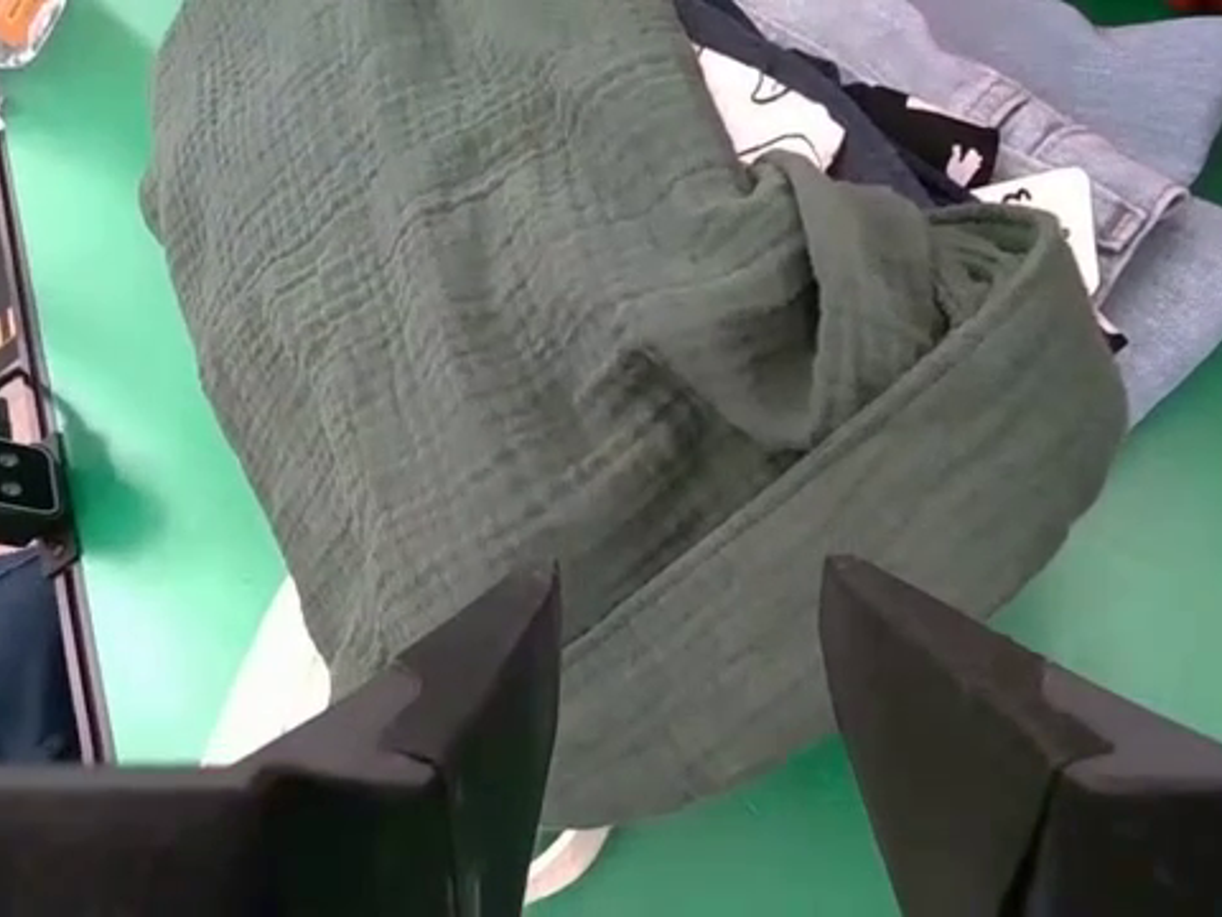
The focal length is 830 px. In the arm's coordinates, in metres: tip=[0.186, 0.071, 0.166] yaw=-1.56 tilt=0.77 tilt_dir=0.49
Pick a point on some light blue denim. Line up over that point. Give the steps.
Light blue denim: pixel (1215, 255)
Where the gripper would land: (881, 671)
Gap right in the picture ≈ 0.101 m
Gap up in the picture ≈ 0.103 m
Picture right, in the arm's axes = (cos(yaw), sin(yaw)) = (cos(-1.56), sin(-1.56)) = (0.011, -1.000)
Picture up, in the arm's axes = (-sin(yaw), cos(yaw)) = (1.000, 0.011)
Move = gap right × picture right + gap up × picture up = 0.101 × (0.011, -1.000) + 0.103 × (1.000, 0.011) = (0.104, -0.100) m
New position = tip + move = (0.186, 0.071) + (0.104, -0.100) = (0.290, -0.029) m
Distance to move = √(0.104² + (-0.100)²) = 0.144 m
Lined up before the move (within 0.02 m)? 0.144 ≥ 0.02, so no
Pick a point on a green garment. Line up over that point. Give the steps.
Green garment: pixel (795, 345)
Where the gripper would land: (881, 671)
Gap right in the picture ≈ 0.006 m (measured in the arm's xy plane; from this camera angle, the point appears left of the landing spot)
Gap up in the picture ≈ 0.057 m
Picture right, in the arm's axes = (cos(yaw), sin(yaw)) = (cos(-1.56), sin(-1.56)) = (0.011, -1.000)
Picture up, in the arm's axes = (-sin(yaw), cos(yaw)) = (1.000, 0.011)
Move = gap right × picture right + gap up × picture up = 0.006 × (0.011, -1.000) + 0.057 × (1.000, 0.011) = (0.057, -0.005) m
New position = tip + move = (0.186, 0.071) + (0.057, -0.005) = (0.243, 0.066) m
Distance to move = √(0.057² + (-0.005)²) = 0.057 m
Lined up before the move (within 0.02 m)? 0.057 ≥ 0.02, so no
